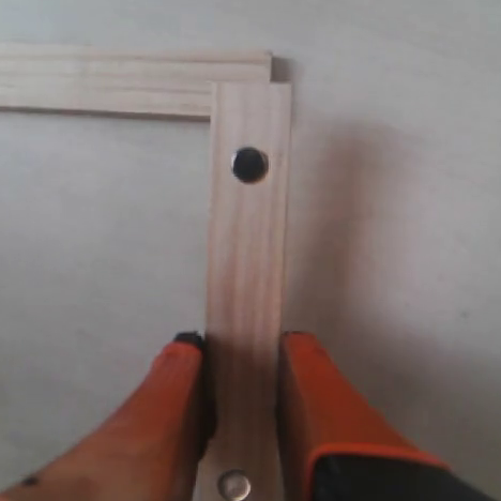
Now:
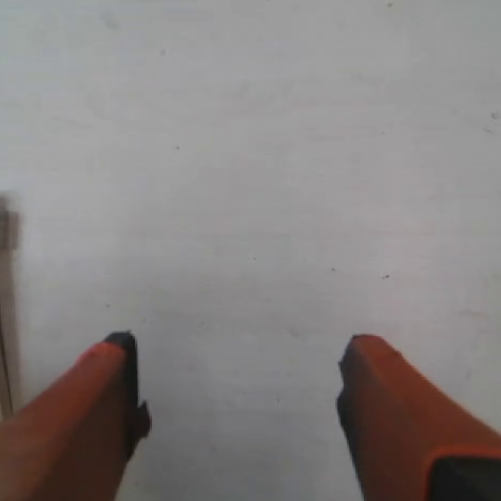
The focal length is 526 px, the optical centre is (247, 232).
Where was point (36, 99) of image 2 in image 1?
out of view
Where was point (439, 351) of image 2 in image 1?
out of view
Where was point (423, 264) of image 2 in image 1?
out of view
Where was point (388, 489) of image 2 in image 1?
on the gripper
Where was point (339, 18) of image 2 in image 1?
out of view
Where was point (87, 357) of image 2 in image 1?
on the gripper
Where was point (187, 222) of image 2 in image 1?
out of view
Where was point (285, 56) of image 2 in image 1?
out of view
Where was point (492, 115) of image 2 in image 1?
out of view
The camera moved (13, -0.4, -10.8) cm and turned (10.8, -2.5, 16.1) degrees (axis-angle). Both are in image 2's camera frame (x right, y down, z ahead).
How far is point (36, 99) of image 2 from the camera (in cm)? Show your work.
In image 1: out of view, so can't triangulate
Depth: about 25.6 cm
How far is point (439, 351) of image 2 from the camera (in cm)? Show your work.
In image 1: out of view, so can't triangulate
Depth: about 21.1 cm
